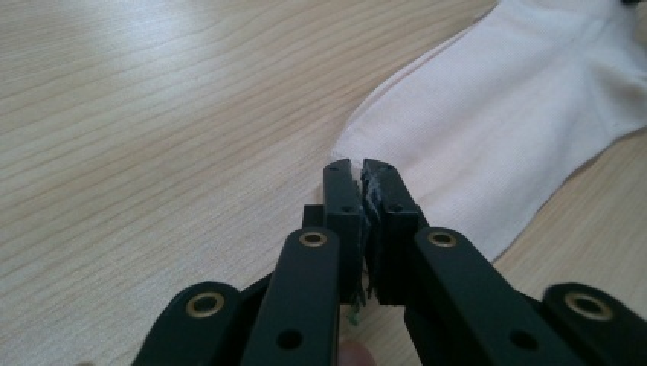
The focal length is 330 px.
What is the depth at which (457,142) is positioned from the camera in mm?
129

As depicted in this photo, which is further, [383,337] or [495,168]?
[495,168]

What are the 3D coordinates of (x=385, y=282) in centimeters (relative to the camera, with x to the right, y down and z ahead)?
(1.4, 2.3, 7.7)

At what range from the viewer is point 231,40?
0.157 m

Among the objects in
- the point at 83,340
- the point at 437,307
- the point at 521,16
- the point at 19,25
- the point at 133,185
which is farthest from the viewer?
the point at 521,16

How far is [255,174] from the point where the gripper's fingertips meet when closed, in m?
0.038

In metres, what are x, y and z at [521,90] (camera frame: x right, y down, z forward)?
(0.094, -0.044, 0.156)

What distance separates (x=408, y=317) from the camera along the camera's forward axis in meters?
0.078

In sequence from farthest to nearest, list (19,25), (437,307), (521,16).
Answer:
(521,16) → (19,25) → (437,307)

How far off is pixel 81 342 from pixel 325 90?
124mm

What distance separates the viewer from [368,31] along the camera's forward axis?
0.177 m

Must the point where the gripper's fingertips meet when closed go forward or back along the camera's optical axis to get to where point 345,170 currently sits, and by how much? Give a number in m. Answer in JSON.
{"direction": "back", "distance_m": 0.019}

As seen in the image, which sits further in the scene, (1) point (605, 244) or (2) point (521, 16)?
(2) point (521, 16)

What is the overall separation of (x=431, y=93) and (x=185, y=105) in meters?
0.102

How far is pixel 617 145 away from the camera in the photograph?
0.533 feet

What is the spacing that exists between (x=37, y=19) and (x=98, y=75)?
0.146 feet

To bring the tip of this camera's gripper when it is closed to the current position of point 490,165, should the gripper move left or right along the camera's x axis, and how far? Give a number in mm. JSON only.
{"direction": "right", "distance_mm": 52}

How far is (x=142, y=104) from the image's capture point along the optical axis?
13.1 centimetres

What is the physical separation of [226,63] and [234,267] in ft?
0.306

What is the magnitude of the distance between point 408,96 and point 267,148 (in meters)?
0.062

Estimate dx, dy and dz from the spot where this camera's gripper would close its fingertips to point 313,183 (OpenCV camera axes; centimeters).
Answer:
(-1.3, -0.7, 1.1)

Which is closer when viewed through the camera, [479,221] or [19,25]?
[479,221]

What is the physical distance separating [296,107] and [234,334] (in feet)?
0.342

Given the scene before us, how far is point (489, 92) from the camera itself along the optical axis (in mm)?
149

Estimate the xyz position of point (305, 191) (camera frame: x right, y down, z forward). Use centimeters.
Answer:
(-0.7, 0.3, 12.3)

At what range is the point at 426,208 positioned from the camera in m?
0.107

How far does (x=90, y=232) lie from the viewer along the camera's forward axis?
103 millimetres
